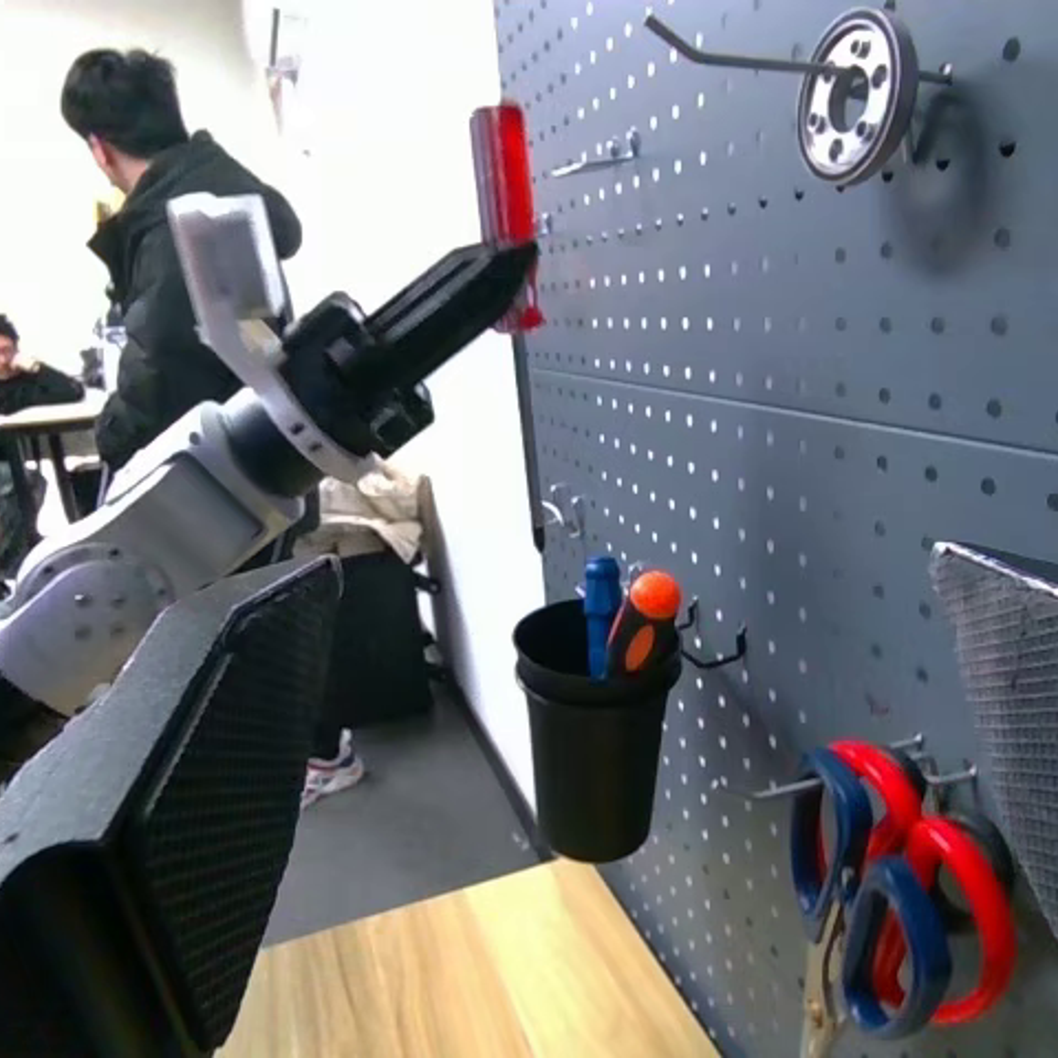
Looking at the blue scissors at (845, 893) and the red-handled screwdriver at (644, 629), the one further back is the red-handled screwdriver.
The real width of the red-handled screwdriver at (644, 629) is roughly 3 centimeters.
